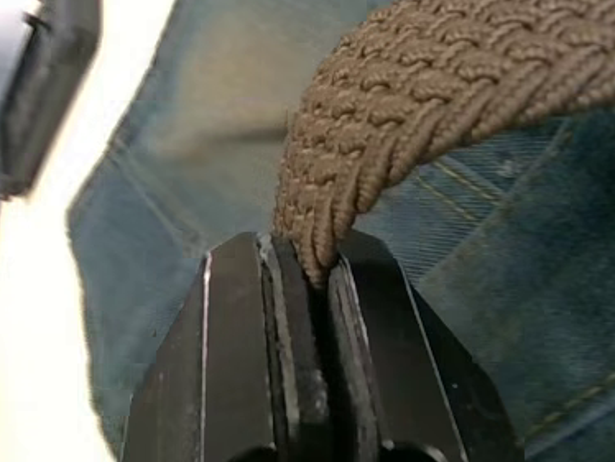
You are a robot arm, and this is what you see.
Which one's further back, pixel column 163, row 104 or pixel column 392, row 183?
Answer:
pixel column 163, row 104
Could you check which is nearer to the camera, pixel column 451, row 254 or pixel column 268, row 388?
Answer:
pixel column 268, row 388
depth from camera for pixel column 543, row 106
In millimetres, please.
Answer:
67 millimeters
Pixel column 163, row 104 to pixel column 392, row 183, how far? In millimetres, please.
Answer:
287 millimeters
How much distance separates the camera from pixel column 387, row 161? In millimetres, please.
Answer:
72 millimeters
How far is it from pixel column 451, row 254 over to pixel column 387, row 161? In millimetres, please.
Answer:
73 millimeters
